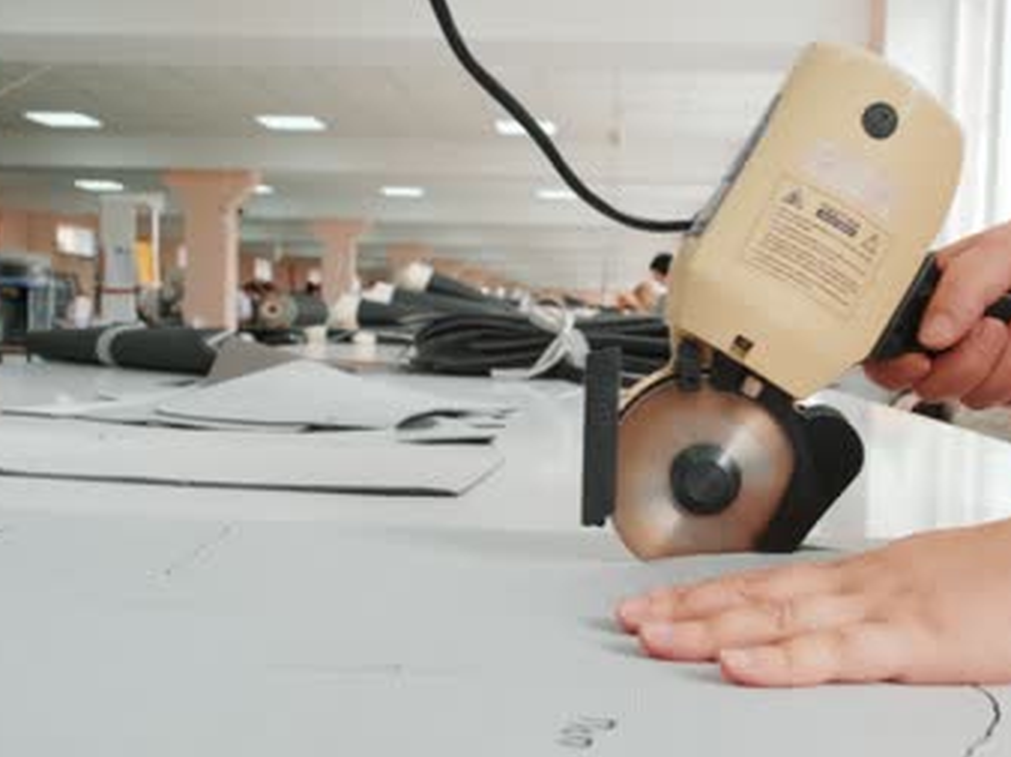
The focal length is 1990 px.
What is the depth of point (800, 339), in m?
0.777
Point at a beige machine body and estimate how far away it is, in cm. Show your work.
Pixel: (821, 222)
Opposite edges: (638, 390), (904, 76)
Span in pixels = √((904 − 638)² + (390 − 76)²) = 412 px
True span ≈ 16.3 cm
Distance = focal length × true span ÷ span in pixels = 1990 × 16.3 ÷ 412 = 78.7 cm
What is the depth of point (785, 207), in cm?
78.1
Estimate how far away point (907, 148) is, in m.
0.796
